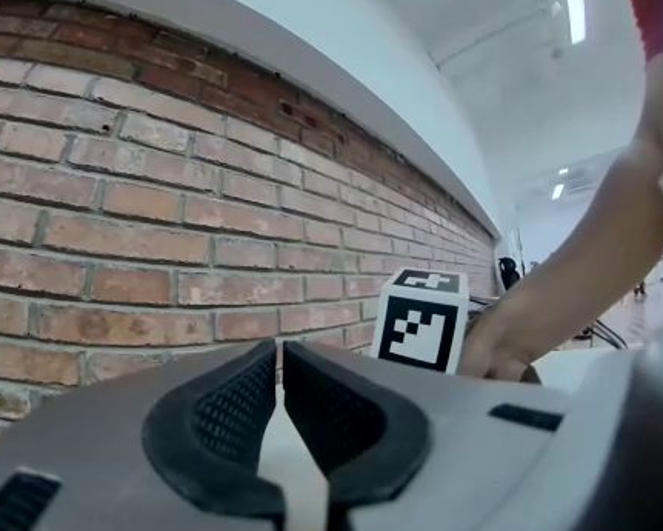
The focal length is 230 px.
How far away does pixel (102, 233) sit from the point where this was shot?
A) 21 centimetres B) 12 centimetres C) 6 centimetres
A

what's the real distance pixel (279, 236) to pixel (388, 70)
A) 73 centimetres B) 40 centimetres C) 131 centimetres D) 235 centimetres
A

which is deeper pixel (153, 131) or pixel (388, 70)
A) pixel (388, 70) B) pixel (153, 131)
A

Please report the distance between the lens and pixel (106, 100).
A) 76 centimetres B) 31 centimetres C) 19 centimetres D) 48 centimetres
C

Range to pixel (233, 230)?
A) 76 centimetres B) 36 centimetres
B

